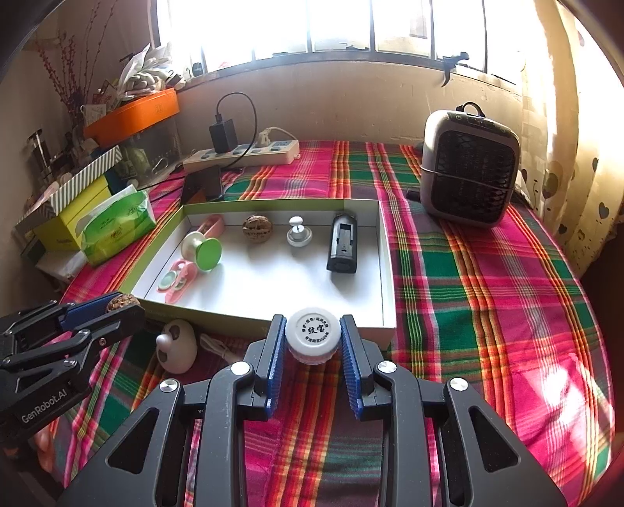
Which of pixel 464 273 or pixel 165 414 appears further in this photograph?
pixel 464 273

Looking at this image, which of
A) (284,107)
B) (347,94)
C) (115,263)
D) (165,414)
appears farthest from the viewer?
(284,107)

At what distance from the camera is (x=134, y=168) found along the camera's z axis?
44.2 cm

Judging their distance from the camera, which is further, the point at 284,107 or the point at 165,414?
the point at 284,107

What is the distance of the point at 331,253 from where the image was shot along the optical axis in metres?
0.21

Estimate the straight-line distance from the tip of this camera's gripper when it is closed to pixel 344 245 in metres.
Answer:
0.10

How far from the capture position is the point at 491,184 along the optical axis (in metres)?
0.20

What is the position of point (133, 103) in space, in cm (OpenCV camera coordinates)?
(-38.3, -34.3, 32.8)

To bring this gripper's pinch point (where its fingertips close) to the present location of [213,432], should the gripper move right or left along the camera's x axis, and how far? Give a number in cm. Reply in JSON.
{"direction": "left", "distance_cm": 2.7}

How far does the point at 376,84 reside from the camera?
0.41 meters

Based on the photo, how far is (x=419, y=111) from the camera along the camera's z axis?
16.82 inches

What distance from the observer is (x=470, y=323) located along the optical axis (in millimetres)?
165

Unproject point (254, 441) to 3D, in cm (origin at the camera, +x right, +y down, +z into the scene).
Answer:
(-3.6, 11.7, 12.2)

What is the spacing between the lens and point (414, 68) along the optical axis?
0.36 m

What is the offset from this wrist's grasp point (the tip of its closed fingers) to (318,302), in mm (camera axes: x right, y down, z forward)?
(6, -3, 67)

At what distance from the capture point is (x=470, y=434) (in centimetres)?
4.2

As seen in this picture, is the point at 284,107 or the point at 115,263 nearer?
the point at 115,263

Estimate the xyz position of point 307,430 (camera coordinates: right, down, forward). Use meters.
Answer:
(-0.002, 0.108, 0.127)

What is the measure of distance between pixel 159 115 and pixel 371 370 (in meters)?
0.64

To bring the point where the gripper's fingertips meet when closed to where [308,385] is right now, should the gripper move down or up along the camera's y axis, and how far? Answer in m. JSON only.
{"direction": "down", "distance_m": 0.049}

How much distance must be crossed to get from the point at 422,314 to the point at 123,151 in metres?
0.66

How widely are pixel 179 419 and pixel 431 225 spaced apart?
288 millimetres

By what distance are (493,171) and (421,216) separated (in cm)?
11.0

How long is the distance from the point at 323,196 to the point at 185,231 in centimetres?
18.9

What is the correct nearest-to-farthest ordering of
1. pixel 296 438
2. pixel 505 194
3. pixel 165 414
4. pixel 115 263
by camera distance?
1. pixel 165 414
2. pixel 296 438
3. pixel 505 194
4. pixel 115 263

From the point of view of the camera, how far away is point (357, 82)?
1.362 feet

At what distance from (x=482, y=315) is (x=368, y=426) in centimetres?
13.5
